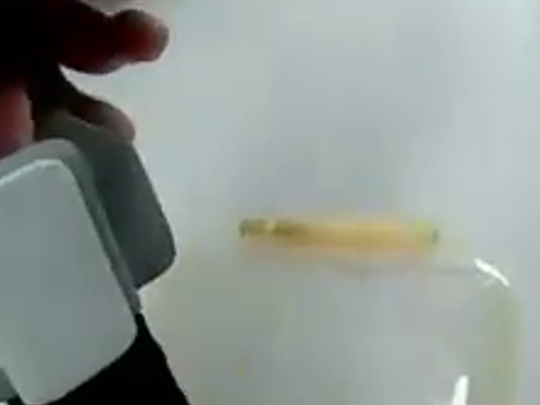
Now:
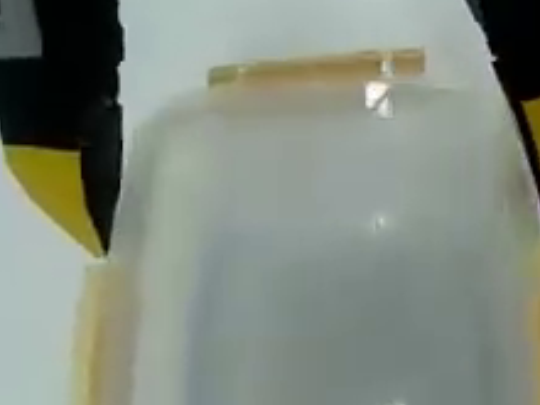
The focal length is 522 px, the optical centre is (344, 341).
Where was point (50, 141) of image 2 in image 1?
moved
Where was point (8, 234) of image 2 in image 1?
hidden
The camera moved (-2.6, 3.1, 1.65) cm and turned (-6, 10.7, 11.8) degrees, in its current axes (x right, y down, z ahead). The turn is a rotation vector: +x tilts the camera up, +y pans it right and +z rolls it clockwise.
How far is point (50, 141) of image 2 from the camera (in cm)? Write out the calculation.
In image 1: it moved, so can't triangulate
Depth by eye ≈ 8.9 cm
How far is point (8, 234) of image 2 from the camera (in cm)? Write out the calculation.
In image 1: hidden, so can't triangulate
Depth by eye ≈ 22.2 cm
